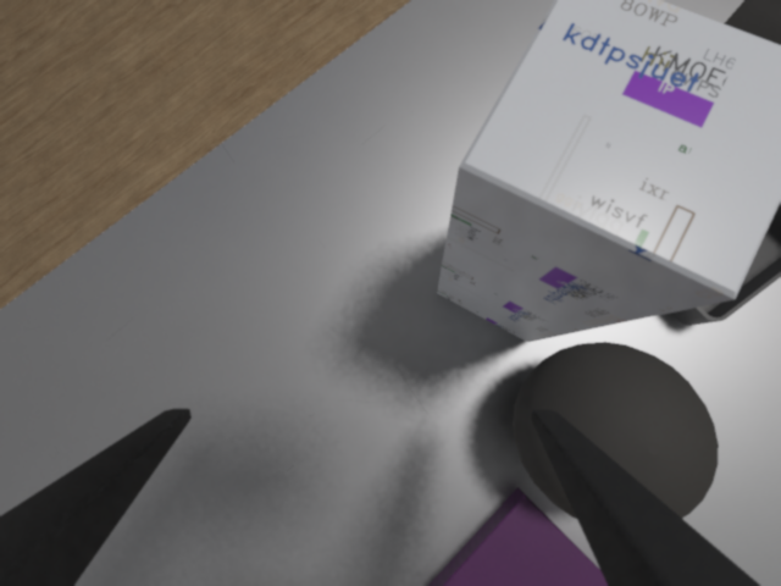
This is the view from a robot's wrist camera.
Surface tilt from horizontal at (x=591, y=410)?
about 36°
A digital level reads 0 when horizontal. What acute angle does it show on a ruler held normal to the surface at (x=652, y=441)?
about 84°
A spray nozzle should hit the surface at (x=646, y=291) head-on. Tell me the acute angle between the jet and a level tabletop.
about 0°
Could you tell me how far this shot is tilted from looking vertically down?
about 11°
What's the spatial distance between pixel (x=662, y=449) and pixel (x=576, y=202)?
about 3.7 inches
